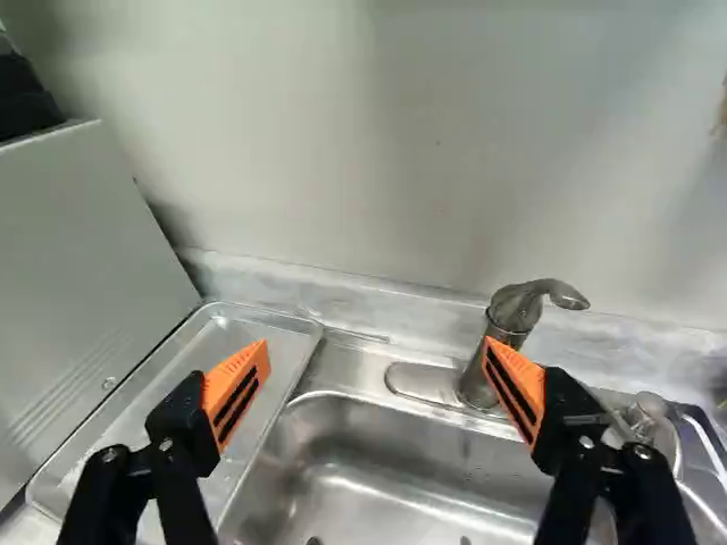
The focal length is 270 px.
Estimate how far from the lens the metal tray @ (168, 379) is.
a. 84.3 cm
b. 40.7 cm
b.
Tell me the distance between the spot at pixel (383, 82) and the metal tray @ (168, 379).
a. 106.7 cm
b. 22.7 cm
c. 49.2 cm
c.
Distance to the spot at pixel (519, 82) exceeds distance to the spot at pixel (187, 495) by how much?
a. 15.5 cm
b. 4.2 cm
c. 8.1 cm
a.
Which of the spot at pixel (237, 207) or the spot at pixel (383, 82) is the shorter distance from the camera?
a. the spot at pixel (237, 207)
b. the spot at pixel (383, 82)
b.
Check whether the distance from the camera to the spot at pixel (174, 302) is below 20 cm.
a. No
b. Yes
a.
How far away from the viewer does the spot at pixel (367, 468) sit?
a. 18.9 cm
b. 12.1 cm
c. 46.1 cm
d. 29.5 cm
c.
